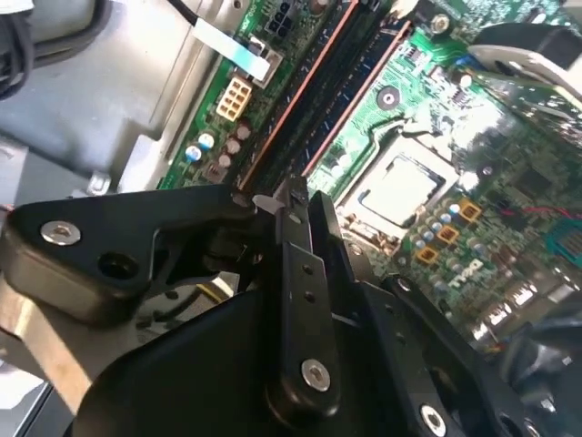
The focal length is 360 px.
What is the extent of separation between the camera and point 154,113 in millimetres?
200

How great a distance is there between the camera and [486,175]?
20.9 cm

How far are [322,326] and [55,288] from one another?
51 mm

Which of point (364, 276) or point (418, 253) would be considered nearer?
point (364, 276)

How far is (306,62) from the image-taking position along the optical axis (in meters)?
0.16

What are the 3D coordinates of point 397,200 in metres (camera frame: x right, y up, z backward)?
(0.063, 0.010, -0.210)

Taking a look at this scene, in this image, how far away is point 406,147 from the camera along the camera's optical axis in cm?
19.4

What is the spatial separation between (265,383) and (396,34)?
0.445 ft

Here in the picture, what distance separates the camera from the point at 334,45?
0.544 ft

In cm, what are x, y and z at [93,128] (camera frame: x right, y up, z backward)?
(-11.2, 5.1, -20.4)

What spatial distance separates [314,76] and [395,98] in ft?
0.15

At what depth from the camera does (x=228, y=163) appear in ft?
0.61

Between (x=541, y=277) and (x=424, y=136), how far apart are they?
5.19 inches

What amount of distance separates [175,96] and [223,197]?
4.49 inches

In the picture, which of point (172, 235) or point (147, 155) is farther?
point (147, 155)

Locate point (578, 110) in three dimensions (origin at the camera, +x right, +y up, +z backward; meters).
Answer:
(0.099, 0.037, -0.122)

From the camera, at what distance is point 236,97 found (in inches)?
6.82

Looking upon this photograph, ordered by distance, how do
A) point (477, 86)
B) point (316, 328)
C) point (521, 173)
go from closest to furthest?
point (316, 328) → point (477, 86) → point (521, 173)

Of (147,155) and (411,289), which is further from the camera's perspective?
(147,155)

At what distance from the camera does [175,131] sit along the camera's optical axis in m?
0.20

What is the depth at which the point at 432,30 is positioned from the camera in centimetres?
17.0

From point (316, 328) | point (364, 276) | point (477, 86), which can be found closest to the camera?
point (316, 328)

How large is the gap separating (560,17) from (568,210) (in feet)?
0.38
